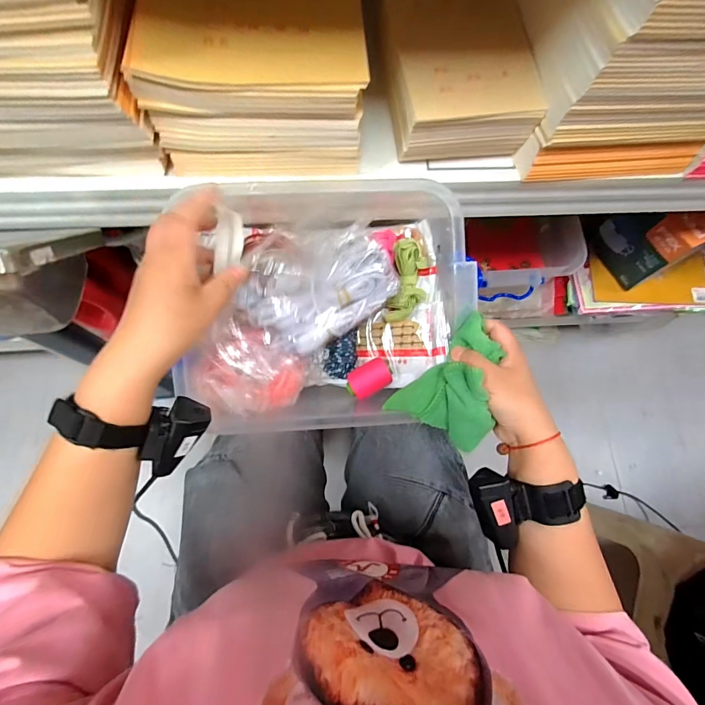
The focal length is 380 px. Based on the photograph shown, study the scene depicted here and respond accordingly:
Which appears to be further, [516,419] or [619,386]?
[619,386]

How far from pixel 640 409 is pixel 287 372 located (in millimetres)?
1044

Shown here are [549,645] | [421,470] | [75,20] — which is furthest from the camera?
[421,470]

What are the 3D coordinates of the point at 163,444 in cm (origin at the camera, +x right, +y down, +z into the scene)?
(-15.8, 7.7, 31.4)

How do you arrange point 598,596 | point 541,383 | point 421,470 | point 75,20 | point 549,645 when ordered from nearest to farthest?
point 549,645, point 75,20, point 598,596, point 421,470, point 541,383

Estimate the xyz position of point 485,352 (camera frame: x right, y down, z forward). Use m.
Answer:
(0.133, 0.000, 0.375)

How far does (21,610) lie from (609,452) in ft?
3.63

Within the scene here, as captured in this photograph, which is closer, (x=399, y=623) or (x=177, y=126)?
(x=399, y=623)

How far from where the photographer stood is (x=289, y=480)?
500 millimetres

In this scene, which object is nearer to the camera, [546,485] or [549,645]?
[549,645]

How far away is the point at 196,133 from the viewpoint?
351 mm

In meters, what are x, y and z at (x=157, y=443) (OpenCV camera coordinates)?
(-0.162, 0.075, 0.312)

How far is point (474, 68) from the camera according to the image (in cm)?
36.5

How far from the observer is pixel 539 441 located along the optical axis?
1.147 feet

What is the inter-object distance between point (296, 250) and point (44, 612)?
0.34 m

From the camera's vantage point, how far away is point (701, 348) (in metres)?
1.07

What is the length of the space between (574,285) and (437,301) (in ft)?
1.47

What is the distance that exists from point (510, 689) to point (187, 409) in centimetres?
29.3

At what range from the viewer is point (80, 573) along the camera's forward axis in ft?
0.87

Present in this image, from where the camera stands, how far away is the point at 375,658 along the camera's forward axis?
0.671ft

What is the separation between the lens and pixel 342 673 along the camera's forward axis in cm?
19.4

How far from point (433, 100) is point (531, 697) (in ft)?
1.44

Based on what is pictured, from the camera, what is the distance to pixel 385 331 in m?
0.46
